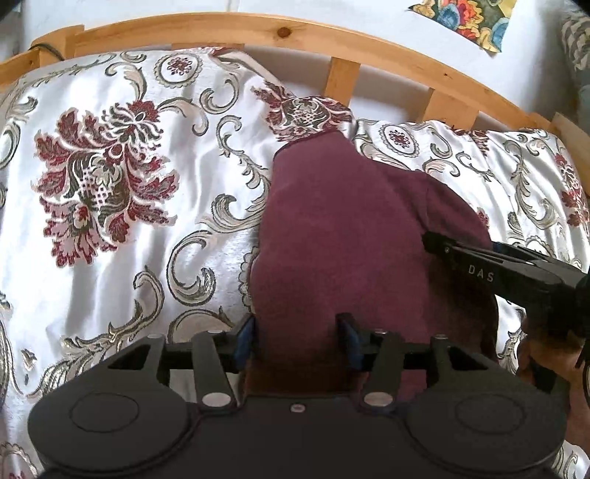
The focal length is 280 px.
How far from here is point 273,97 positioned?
34.8 cm

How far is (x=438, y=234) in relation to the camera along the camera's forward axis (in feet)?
0.69

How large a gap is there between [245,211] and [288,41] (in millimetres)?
292

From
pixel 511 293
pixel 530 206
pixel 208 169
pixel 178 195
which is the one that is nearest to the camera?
pixel 511 293

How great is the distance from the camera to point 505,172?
0.34 metres

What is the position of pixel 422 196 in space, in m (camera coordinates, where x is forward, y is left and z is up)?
(0.235, -0.115, 0.055)

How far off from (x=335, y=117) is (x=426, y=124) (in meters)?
0.17

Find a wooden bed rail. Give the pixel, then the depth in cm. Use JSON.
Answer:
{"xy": [332, 40], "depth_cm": 32.7}

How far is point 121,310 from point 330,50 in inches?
17.04

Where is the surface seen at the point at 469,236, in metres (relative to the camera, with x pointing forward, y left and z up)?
(0.212, -0.152, 0.016)

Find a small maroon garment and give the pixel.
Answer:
(342, 235)

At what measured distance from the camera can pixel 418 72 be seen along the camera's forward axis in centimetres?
35.9

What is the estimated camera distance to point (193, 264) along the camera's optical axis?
21.7 centimetres

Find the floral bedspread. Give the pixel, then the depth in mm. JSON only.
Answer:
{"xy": [110, 184], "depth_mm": 202}

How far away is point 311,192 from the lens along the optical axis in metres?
0.21

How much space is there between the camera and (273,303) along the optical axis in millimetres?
149

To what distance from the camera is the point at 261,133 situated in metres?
0.33

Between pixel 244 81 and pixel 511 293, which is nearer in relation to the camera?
pixel 511 293

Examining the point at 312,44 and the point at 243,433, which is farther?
the point at 312,44

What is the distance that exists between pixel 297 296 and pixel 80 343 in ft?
0.53
